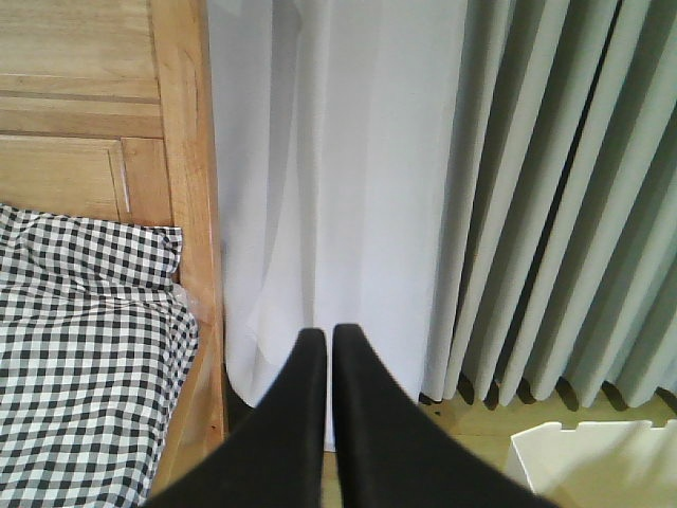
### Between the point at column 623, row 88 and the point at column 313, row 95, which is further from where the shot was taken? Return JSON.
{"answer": "point at column 623, row 88"}

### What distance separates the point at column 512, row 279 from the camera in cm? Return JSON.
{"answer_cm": 111.8}

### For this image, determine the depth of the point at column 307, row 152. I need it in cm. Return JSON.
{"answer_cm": 87.1}

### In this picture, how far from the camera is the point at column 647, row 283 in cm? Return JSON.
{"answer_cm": 113.4}

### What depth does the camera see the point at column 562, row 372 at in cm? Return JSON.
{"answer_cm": 128.6}

